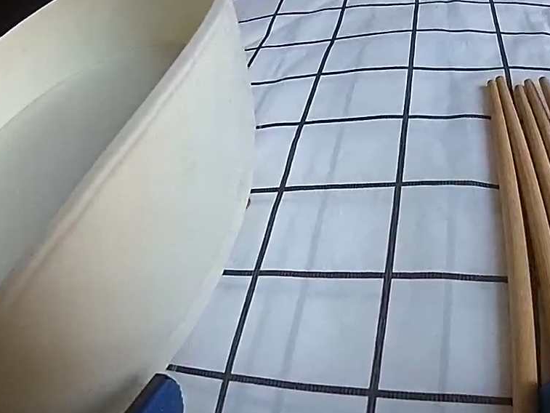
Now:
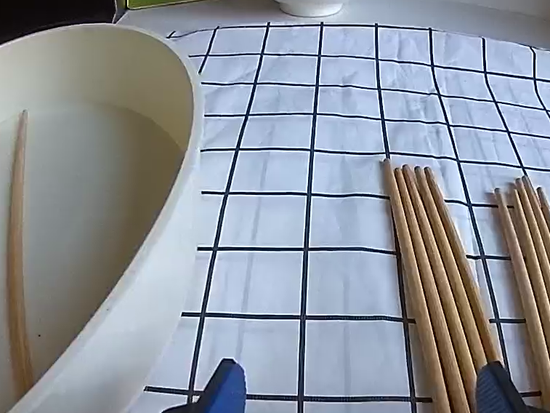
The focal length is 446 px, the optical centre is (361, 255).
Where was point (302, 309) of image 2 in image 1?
[388, 264]
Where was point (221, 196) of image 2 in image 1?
[294, 127]
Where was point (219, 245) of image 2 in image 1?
[286, 184]
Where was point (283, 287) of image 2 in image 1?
[365, 235]
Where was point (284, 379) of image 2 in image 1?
[354, 363]
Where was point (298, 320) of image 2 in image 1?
[382, 279]
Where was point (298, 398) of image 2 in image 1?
[370, 391]
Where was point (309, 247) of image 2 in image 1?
[404, 181]
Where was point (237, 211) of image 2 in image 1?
[313, 143]
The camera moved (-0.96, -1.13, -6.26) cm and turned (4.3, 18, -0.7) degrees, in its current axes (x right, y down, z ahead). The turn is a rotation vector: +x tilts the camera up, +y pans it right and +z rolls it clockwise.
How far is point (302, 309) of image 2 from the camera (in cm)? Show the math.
In image 1: (388, 264)
Lens distortion: small
Without the rotation = (388, 264) rotated by (-4.3, -18, 0.7) degrees = (245, 298)
Disparity in x = 245 − 302 = -57 px
Pixels from centre = 245 − 361 = -116 px
Depth = (focal length × move right − pixels from centre × move ahead) ÷ disparity = (446 × (-0.96) − (-116) × (-6.26)) ÷ (-57) = (-428.16 − 726.16) ÷ (-57) = -1154.32 ÷ (-57) = 20.3 cm
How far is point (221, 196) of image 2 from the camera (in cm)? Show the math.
In image 1: (294, 127)
Lens distortion: too large to triangulate
Depth by eye ≈ 24.4 cm
